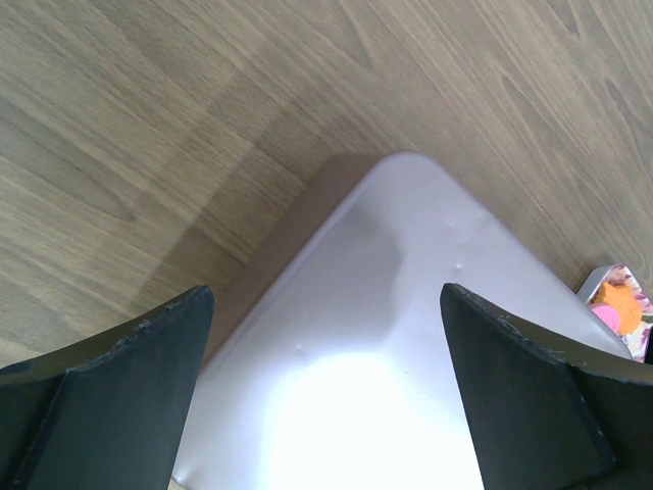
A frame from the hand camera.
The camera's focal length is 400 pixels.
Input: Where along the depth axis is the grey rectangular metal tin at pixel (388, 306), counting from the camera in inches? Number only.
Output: 6.8
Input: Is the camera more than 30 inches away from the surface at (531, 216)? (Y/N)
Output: N.
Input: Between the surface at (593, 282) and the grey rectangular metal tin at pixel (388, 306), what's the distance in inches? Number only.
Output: 11.2
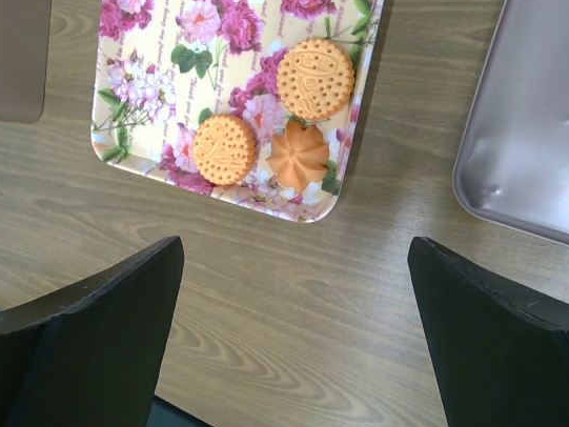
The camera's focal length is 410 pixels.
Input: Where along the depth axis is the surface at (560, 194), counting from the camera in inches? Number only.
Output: 8.0
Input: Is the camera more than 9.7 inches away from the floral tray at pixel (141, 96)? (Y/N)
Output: Y.
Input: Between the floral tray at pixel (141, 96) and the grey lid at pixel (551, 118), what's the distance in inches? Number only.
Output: 10.7
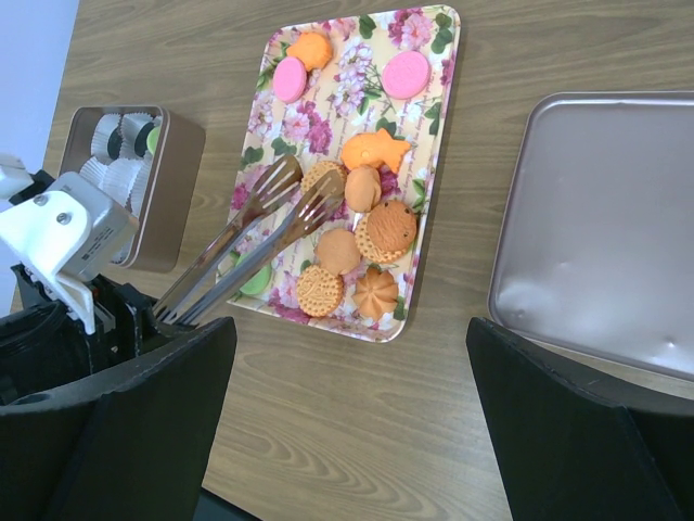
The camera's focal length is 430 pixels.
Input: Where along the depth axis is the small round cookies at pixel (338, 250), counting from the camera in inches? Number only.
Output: 14.5
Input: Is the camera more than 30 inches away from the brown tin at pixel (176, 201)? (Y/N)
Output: N.
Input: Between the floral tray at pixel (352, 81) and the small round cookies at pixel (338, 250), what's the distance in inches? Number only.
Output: 6.4
